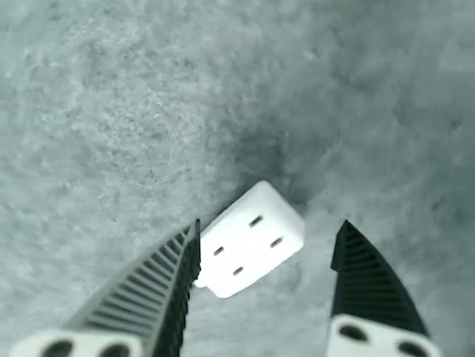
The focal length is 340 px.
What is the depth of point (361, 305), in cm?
8.4
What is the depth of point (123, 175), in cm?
14.9
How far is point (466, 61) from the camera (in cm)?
12.6
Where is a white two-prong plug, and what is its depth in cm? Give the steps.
Pixel: (257, 233)
Endpoints: (219, 216), (266, 273)
Size in the image = sqrt((266 - 219)^2 + (273 - 216)^2) = 74 px
Real size ≈ 3.0 cm
Distance from the camera = focal length * real size / size in the image = 340 * 3.0 / 74 = 13.8 cm
